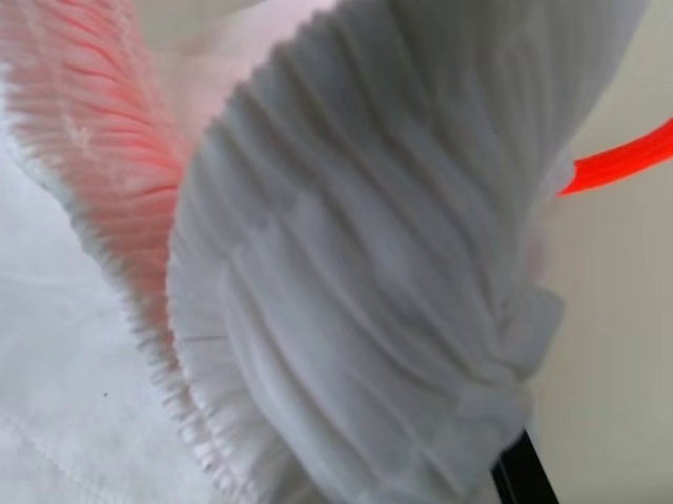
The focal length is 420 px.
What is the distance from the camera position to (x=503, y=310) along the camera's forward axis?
0.084 m

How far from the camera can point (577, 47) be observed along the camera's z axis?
11.1 centimetres

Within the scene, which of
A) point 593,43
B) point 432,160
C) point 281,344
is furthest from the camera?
point 593,43

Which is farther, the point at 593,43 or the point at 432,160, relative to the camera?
the point at 593,43

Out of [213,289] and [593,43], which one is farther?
[593,43]

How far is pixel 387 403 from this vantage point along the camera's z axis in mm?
74

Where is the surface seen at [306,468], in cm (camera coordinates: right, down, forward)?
(-0.4, 3.1, 5.9)

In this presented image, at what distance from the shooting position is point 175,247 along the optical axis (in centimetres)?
6.7

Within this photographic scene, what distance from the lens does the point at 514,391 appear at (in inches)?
2.83

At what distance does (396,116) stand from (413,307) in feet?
0.128

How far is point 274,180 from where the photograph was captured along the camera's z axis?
6.5cm

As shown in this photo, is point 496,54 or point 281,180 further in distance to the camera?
point 496,54

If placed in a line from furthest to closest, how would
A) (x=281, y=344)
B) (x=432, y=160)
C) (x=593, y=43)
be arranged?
(x=593, y=43), (x=432, y=160), (x=281, y=344)

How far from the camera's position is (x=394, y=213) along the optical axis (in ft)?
0.249

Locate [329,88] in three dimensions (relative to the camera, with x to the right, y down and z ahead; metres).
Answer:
(-0.001, -0.030, 0.076)

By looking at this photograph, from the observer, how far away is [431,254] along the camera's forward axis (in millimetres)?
72

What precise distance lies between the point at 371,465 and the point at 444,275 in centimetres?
3.3

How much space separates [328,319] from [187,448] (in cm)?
5.4

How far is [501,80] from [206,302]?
93 millimetres

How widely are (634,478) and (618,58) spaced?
0.131 metres

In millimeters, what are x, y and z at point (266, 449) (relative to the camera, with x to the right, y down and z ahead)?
(-10, 30, 64)

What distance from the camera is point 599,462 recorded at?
0.392 feet

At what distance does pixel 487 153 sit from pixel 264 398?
2.97 inches
